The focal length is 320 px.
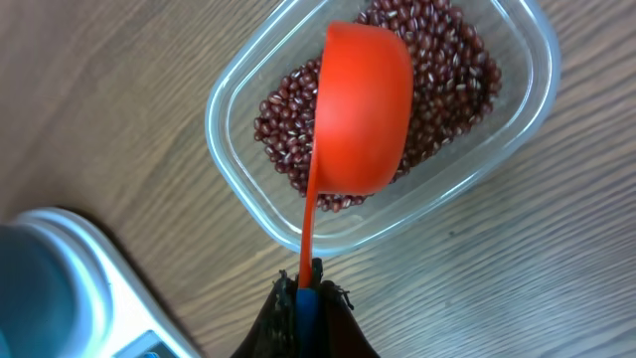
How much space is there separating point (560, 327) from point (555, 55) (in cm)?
18.7

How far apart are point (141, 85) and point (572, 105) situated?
0.307m

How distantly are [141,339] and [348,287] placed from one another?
7.88 inches

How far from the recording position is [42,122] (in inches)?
11.91

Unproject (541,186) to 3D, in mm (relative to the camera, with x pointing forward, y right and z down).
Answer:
(201, 142, 6)

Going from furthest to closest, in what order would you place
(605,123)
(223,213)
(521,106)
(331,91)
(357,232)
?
(223,213), (605,123), (357,232), (521,106), (331,91)

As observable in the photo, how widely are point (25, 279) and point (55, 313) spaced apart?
0.036 meters

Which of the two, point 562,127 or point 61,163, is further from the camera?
point 61,163

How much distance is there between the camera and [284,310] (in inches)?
2.78

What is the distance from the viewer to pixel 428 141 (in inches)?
7.34

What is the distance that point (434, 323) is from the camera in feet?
0.781

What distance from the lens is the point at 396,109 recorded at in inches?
4.12

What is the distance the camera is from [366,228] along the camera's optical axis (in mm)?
165

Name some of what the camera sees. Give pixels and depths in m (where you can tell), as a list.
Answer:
- red scoop (363, 109): 0.102 m
- clear plastic tub (527, 100)

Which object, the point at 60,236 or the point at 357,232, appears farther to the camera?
the point at 60,236

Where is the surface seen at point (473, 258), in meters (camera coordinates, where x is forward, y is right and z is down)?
(0.221, 0.109, 0.056)

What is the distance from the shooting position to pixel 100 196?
30.1cm

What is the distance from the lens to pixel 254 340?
5.9cm
